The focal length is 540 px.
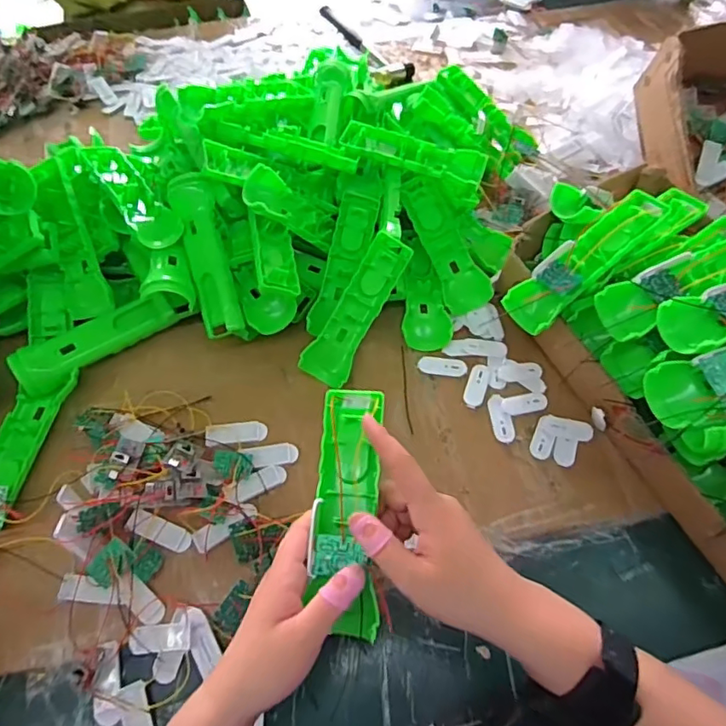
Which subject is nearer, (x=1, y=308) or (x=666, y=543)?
(x=666, y=543)

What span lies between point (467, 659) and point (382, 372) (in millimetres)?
268

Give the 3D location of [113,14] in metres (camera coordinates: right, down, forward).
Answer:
(-0.485, -0.677, 1.055)

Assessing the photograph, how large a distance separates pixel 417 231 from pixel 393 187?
0.182 ft

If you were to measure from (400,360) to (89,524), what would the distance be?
1.061 ft

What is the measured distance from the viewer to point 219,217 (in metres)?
0.57

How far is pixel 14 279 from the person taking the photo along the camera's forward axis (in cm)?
58.8

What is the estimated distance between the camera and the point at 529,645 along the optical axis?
32.5cm

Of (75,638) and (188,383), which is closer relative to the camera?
(75,638)

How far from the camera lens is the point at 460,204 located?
0.61 metres

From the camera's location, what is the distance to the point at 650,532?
1.627 ft

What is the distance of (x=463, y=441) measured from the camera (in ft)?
1.72

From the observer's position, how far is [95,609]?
451 millimetres

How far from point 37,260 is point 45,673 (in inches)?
14.96

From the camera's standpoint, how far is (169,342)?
1.943 ft

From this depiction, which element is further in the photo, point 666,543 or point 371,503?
point 666,543

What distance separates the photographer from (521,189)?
66.7 cm

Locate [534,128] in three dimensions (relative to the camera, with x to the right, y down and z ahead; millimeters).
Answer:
(233, -319, 737)

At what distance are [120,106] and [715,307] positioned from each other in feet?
2.61

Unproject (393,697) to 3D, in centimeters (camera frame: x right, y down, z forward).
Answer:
(2.4, 26.6, 43.2)

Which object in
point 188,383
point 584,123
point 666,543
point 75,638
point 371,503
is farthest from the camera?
point 584,123

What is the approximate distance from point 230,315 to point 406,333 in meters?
0.18

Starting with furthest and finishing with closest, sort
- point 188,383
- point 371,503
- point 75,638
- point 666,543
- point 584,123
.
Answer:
1. point 584,123
2. point 188,383
3. point 666,543
4. point 75,638
5. point 371,503
